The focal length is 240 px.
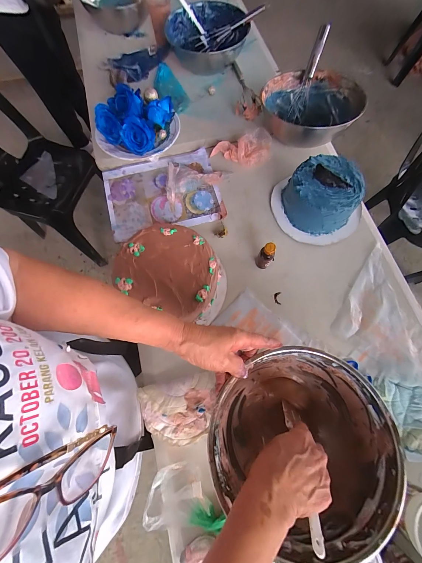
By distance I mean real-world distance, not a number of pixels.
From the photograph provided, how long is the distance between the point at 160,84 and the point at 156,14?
0.665ft

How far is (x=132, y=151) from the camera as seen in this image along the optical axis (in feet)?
2.058

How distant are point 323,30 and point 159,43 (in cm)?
51.5

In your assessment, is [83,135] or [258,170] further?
[83,135]

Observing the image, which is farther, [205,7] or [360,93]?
[205,7]

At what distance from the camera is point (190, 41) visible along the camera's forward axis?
2.515 feet

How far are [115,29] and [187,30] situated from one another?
0.880 ft

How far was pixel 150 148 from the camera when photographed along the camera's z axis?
2.059ft

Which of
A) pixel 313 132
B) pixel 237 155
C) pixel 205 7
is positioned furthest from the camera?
pixel 205 7

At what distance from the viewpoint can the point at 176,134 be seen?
63.8 cm

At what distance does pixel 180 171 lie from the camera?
0.578 metres

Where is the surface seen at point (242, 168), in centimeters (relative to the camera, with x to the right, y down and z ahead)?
(8.0, -28.9, 62.4)

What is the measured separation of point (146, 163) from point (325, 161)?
43.5cm

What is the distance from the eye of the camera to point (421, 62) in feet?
5.552

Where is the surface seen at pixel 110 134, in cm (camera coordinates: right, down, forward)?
(-25.5, -37.5, 61.9)

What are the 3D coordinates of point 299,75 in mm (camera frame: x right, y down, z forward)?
(230, -534, 630)

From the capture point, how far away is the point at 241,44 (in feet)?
2.252

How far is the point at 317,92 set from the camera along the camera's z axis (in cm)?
65.0

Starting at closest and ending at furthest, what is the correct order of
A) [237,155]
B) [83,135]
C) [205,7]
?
1. [237,155]
2. [205,7]
3. [83,135]

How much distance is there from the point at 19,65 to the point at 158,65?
2.470 feet

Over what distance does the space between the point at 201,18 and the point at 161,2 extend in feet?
0.392

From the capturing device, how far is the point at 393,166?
1612 millimetres
